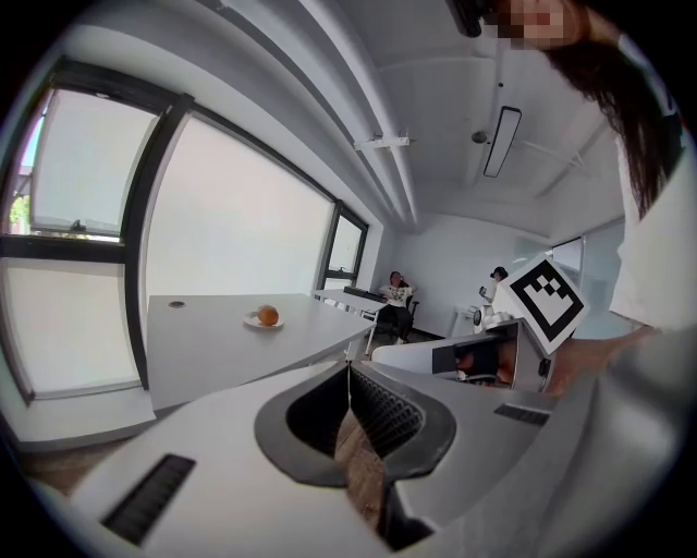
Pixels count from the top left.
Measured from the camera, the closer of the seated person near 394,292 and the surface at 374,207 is the surface at 374,207.
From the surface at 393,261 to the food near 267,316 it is 3.13 m.
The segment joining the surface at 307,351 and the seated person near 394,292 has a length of 2.33 m.
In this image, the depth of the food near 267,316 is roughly 0.53 m.
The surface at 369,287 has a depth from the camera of 2.58 m.
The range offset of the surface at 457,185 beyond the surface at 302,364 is 2.41 m.
